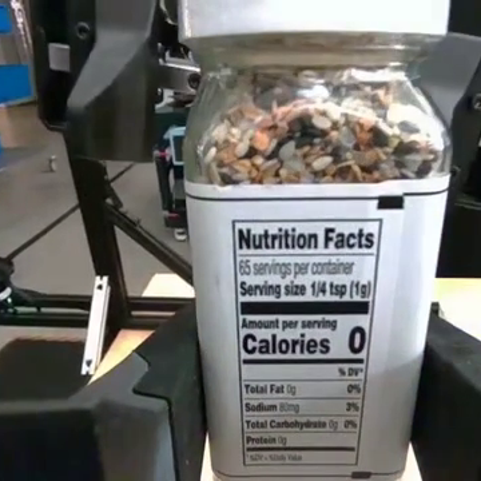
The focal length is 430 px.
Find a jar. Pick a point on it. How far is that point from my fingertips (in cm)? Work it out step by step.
Where the fingertips would meet: pixel (305, 316), depth ≈ 10.9 cm
Jar: pixel (317, 254), depth ≈ 6.8 cm
Forward = object depth − fingertip depth = 6.8 − 10.9 = -4.1 cm
Right of the fingertips ≈ -0.2 cm
Down from the fingertips ≈ -1.7 cm
Distance = √(forward² + right² + down²) = √((-4.1)² + (-0.2)² + (-1.7)²) = 4.4 cm
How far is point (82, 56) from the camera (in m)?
0.149
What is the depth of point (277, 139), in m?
0.063
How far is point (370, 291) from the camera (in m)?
0.070
